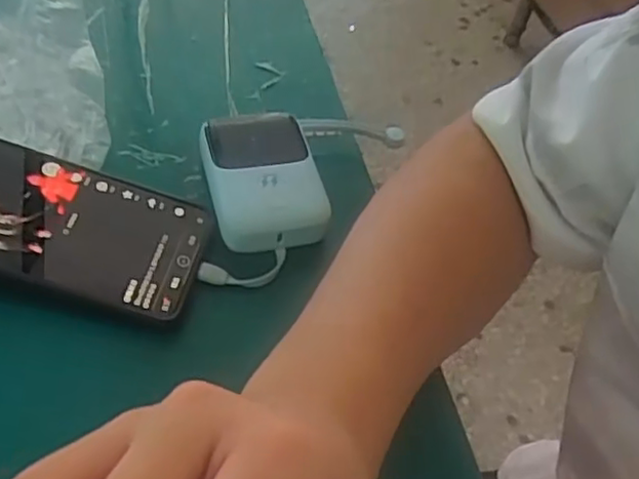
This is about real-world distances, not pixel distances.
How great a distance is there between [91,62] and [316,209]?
0.601ft

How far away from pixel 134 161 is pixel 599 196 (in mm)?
251

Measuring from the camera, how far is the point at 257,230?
0.353m

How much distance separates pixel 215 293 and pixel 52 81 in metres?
0.173

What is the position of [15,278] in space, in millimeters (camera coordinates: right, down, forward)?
(-145, 19, 318)

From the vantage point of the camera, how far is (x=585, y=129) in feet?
0.965

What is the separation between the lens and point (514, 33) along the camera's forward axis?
196.7 cm

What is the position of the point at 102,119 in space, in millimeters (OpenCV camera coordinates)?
(-129, -71, 402)

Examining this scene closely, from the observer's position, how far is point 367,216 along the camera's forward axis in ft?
1.119

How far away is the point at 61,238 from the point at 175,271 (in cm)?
5.9

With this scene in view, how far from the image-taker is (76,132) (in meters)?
0.394

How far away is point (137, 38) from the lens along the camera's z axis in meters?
0.473

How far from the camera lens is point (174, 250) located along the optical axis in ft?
1.142

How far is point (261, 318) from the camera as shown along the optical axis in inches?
13.65

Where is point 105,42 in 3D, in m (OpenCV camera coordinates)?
(-0.146, -0.133, 0.463)

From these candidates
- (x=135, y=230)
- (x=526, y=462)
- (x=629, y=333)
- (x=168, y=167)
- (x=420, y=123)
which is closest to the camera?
(x=629, y=333)

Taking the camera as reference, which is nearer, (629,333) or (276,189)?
(629,333)

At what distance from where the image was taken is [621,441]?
0.324 meters

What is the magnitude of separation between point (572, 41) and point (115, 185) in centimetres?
24.1

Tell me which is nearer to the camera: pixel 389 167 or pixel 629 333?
pixel 629 333

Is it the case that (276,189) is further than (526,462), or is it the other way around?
(526,462)

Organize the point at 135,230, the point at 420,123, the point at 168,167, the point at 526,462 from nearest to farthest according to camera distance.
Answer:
the point at 135,230
the point at 168,167
the point at 526,462
the point at 420,123

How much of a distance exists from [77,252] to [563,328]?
1129 millimetres
